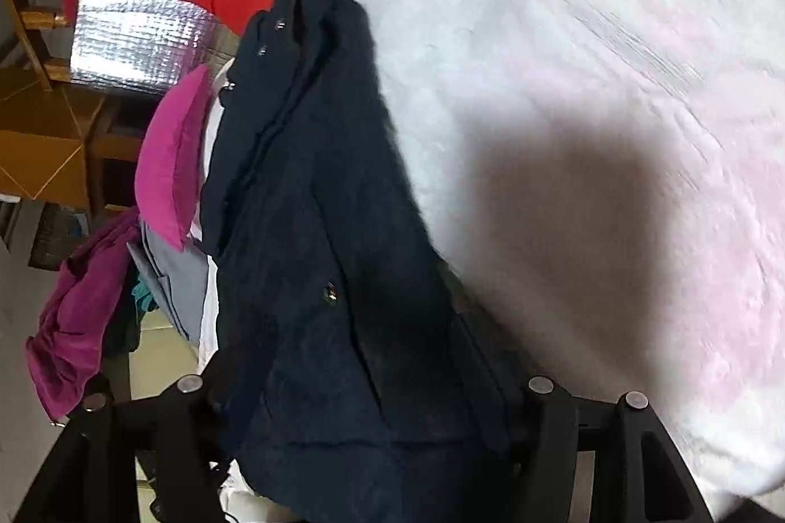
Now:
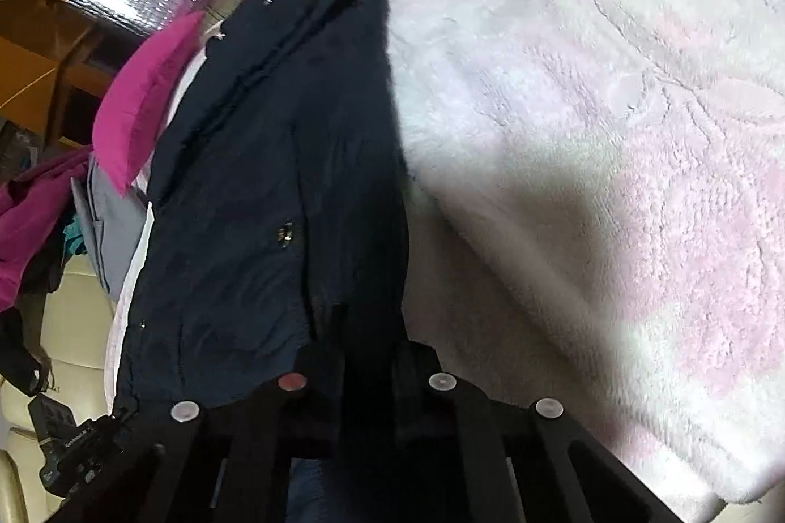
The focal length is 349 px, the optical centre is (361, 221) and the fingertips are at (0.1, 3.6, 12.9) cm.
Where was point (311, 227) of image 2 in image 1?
[350, 288]
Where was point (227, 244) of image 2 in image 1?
[284, 302]
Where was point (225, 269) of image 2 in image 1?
[287, 325]
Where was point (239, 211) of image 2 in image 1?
[286, 270]
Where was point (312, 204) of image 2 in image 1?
[347, 265]
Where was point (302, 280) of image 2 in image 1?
[352, 338]
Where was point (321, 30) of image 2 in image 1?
[318, 77]
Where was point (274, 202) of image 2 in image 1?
[315, 262]
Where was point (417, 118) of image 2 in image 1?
[422, 173]
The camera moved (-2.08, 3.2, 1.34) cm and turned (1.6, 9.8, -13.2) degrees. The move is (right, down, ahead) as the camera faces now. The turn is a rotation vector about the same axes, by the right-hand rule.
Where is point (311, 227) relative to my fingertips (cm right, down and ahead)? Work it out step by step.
Same point in image 1: (350, 288)
Lens distortion: small
Corrected for the turn = (350, 288) rotated by (-1.6, -9.8, 13.2) degrees = (273, 288)
Shift in y = 288 - 227 = 61 px
Pixels from centre = 288 - 221 = 67 px
Depth = (focal length × move down - pixels from centre × move ahead) / shift = (349 × 3.2 - 67 × 1.34) / 61 = (1116.8 - 89.78) / 61 = 1027.02 / 61 = 16.8 cm
Right of the camera = (x - centre x) × depth / focal length = (311 - 361) × 16.8 / 349 = -2.4 cm
Down from the camera = (y - centre y) × depth / focal length = (227 - 221) × 16.8 / 349 = 0.3 cm
From the fingertips = (right, down, depth) - fingertips = (-2.4, 0.3, 16.8) - (0.1, 3.6, 12.9) = (-2.5, -3.3, 3.9) cm
If I closed now, would that point be between the fingertips? no
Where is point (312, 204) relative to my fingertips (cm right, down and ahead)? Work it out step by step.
Same point in image 1: (347, 265)
Lens distortion: small
Corrected for the turn = (347, 265) rotated by (-1.6, -9.8, 13.2) degrees = (275, 265)
Shift in y = 265 - 204 = 61 px
Pixels from centre = 265 - 221 = 44 px
Depth = (focal length × move down - pixels from centre × move ahead) / shift = (349 × 3.2 - 44 × 1.34) / 61 = (1116.8 - 58.96) / 61 = 1057.84 / 61 = 17.3 cm
Right of the camera = (x - centre x) × depth / focal length = (312 - 361) × 17.3 / 349 = -2.4 cm
Down from the camera = (y - centre y) × depth / focal length = (204 - 221) × 17.3 / 349 = -0.8 cm
From the fingertips = (right, down, depth) - fingertips = (-2.4, -0.8, 17.3) - (0.1, 3.6, 12.9) = (-2.5, -4.4, 4.4) cm
If I closed now, would that point be between the fingertips? no
